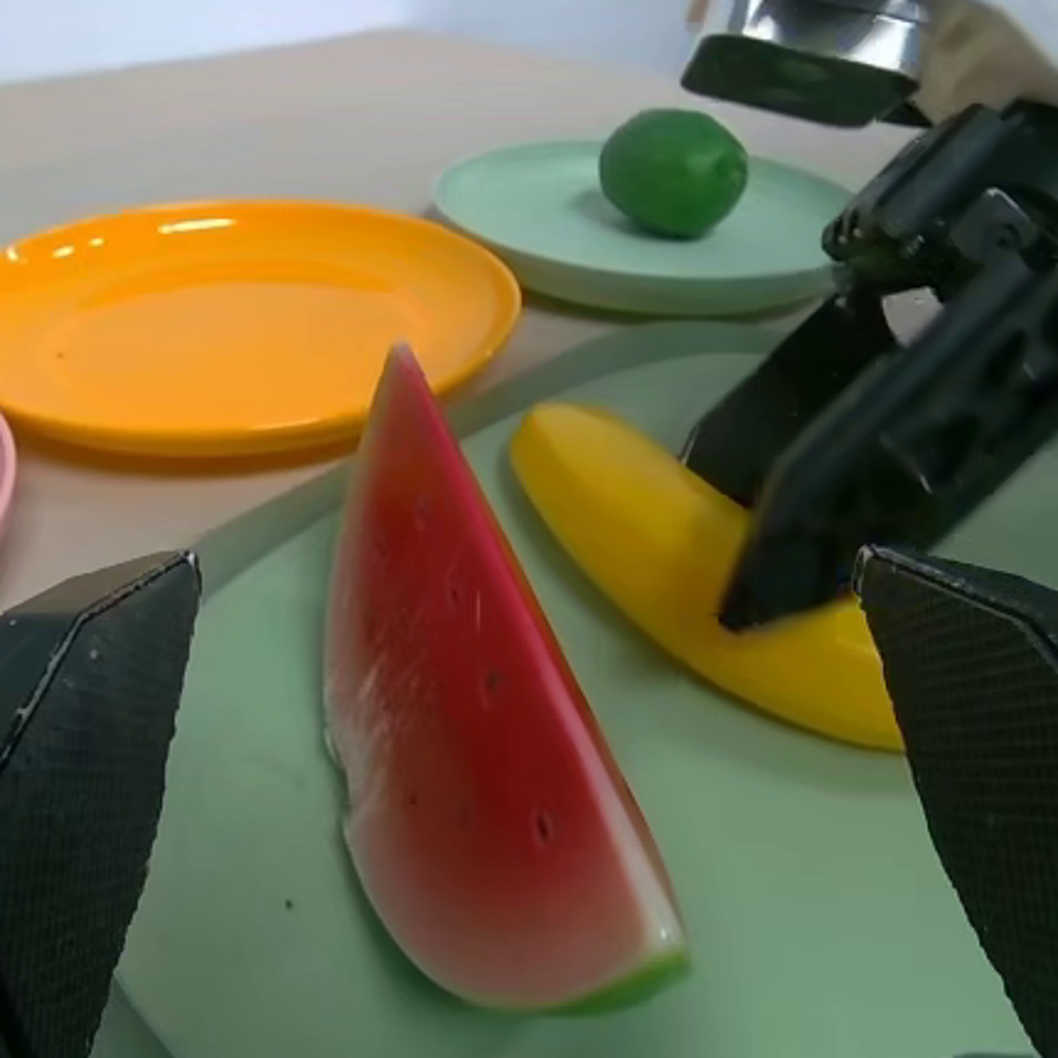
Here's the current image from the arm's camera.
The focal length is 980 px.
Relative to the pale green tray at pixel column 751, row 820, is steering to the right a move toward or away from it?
Toward
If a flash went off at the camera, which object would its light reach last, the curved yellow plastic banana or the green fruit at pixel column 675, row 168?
The green fruit
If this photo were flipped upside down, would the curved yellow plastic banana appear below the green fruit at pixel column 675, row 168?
No
